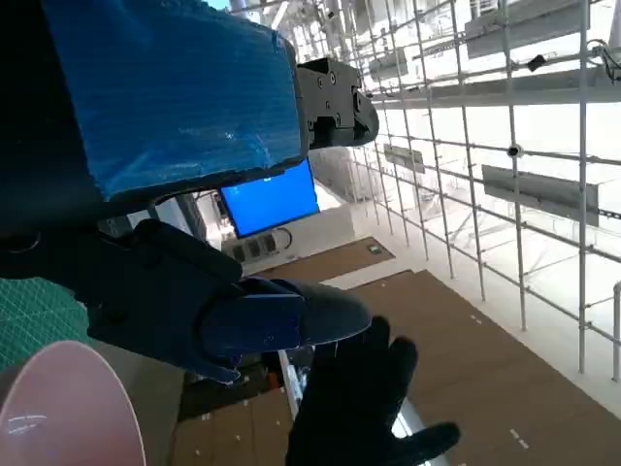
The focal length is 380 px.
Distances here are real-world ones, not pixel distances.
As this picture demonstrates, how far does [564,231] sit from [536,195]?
0.347m

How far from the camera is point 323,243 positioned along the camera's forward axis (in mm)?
4896

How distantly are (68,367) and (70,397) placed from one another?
0.032 m

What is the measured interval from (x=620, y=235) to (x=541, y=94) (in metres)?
1.074

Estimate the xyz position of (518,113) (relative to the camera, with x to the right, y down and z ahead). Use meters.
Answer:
(1.624, -0.950, 2.927)

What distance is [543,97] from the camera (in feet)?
8.529

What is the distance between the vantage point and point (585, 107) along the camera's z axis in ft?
7.697

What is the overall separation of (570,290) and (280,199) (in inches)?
105.37

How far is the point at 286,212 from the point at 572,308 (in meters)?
2.673

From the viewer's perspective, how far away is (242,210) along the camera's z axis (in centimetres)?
145.0

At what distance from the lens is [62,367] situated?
1.001 feet

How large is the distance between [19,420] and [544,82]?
10.324 feet

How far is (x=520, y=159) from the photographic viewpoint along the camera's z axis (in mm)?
3066

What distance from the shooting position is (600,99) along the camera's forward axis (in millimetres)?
2234

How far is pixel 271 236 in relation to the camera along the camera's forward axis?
4.794 meters

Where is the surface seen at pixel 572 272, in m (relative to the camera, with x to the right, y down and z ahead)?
(2.027, 0.283, 2.898)

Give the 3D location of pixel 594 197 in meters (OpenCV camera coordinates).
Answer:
(1.934, -0.257, 2.555)

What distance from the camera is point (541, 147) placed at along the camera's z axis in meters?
2.818
